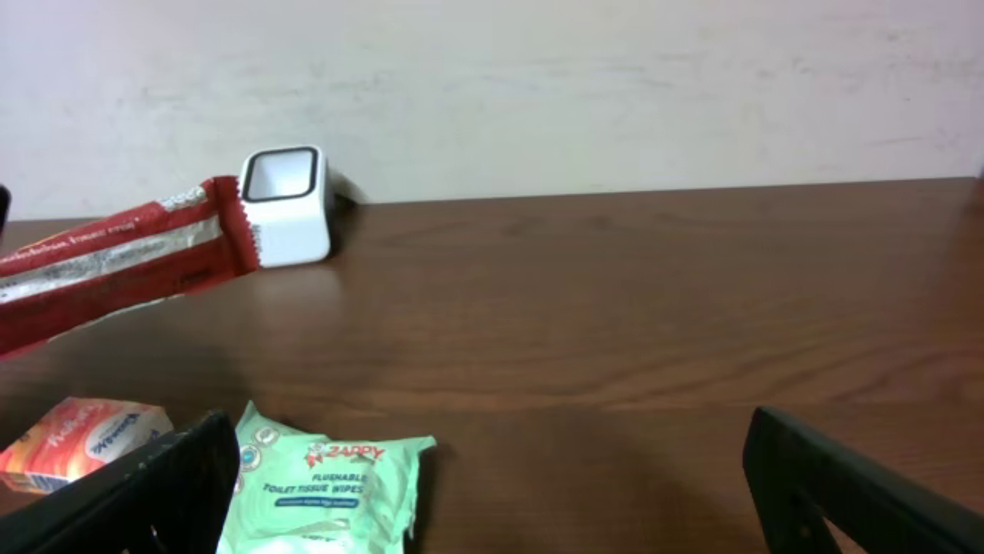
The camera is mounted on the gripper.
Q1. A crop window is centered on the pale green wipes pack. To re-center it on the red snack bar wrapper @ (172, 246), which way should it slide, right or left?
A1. Left.

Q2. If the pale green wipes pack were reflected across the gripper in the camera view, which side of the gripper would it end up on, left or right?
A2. Right.

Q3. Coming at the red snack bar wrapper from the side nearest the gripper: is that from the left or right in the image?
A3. Right.

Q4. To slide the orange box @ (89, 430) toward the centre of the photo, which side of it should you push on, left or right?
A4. Left.

